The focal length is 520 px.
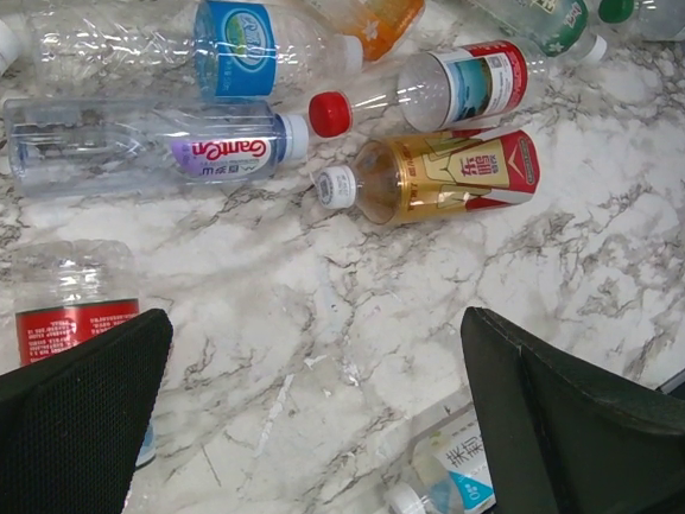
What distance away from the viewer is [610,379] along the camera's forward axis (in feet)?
0.305

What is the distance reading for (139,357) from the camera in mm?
125

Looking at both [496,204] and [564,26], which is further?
[564,26]

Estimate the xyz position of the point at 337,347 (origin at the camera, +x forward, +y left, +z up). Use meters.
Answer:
(0.392, 0.004, -0.069)

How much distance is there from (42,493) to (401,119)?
40.9cm

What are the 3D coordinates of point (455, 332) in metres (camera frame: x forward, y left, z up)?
(0.444, -0.097, -0.066)

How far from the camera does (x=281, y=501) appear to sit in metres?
0.359

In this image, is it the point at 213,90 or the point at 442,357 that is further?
the point at 442,357

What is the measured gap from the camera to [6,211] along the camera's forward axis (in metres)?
0.306

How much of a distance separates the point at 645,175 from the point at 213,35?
513mm

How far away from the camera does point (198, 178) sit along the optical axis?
32.3 cm

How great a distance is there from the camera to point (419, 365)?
1.389 feet

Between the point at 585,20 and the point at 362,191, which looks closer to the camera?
the point at 362,191

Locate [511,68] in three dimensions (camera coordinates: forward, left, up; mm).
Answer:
(424, -139, 156)

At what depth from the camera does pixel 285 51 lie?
341 millimetres

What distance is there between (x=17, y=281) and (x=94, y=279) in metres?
0.042

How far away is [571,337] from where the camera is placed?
1.663 feet

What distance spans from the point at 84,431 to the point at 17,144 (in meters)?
0.244

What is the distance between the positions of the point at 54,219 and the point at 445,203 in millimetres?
267

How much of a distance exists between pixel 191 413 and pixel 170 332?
209 mm

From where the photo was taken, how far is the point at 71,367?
3.75 inches

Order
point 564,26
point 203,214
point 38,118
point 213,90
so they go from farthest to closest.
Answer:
point 564,26
point 203,214
point 213,90
point 38,118

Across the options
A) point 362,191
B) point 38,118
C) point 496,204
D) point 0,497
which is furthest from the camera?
point 496,204
